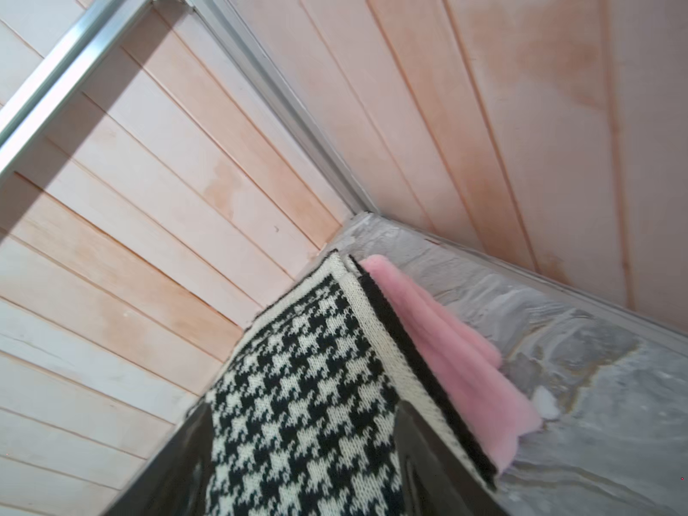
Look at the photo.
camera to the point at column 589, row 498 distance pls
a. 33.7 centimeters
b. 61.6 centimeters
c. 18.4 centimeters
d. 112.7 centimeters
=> c.
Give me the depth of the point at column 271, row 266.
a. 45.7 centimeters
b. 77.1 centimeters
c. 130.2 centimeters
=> a.
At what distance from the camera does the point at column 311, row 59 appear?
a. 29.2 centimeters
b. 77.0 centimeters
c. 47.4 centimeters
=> a.
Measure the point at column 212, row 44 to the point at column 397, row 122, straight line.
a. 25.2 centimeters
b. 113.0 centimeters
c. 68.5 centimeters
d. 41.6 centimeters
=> a.
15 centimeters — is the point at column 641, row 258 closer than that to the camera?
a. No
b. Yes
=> a.
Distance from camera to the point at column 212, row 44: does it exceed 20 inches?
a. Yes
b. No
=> b.
